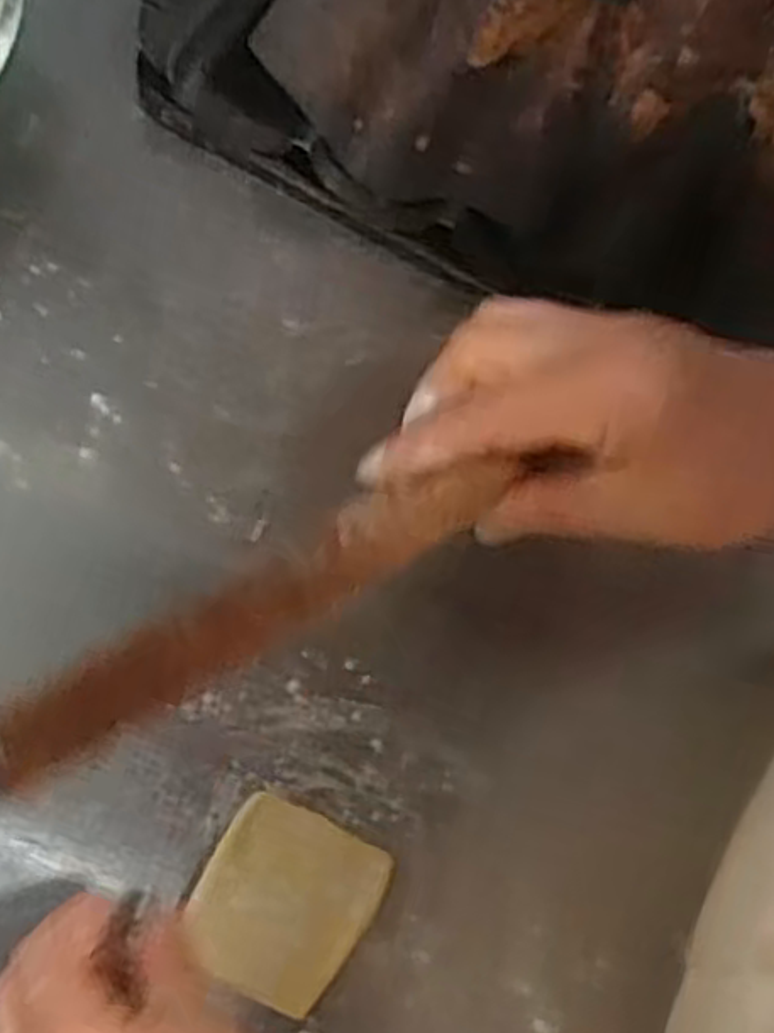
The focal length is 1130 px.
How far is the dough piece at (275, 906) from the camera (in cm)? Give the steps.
Endpoints: (331, 820), (231, 992)
Real span ≈ 7.7 cm
Span in the image = √((331 − 231)² + (992 − 820)²) = 199 px
Depth = focal length × real span ÷ span in the image = 1130 × 7.7 ÷ 199 = 43.7 cm
